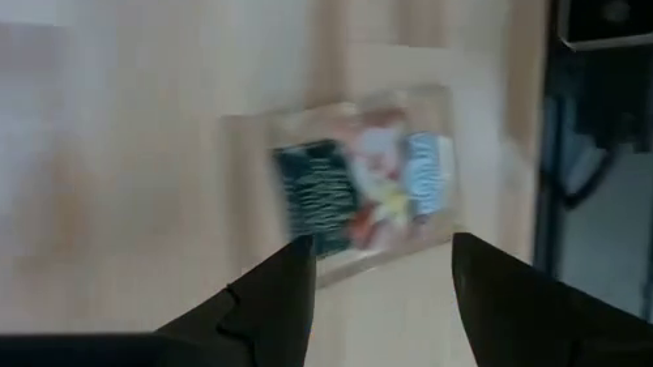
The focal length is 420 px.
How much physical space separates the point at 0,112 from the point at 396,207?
0.133 m

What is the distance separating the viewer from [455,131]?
0.579 ft

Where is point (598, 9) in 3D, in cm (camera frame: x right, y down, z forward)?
(10.6, -6.7, 15.7)

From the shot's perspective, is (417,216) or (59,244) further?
(417,216)

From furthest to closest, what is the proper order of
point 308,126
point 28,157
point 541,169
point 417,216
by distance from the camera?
point 541,169, point 417,216, point 308,126, point 28,157

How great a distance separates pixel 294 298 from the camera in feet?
0.269

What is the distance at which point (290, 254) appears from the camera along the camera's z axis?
93 mm

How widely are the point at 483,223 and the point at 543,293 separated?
4.90 inches

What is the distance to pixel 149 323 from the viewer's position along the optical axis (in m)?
0.145

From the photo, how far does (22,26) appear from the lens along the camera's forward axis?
121mm

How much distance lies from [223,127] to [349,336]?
0.097 meters

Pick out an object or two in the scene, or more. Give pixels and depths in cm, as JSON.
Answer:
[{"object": "pale sachet", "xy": [362, 187], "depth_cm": 16.5}]

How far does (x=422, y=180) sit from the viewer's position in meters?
0.174

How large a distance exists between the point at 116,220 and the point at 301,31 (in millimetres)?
87

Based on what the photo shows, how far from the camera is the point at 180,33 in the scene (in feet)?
0.443

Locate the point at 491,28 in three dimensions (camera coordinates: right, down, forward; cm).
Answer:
(7.0, -6.6, 17.5)

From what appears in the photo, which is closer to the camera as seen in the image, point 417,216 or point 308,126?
point 308,126

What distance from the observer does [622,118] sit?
0.172 m
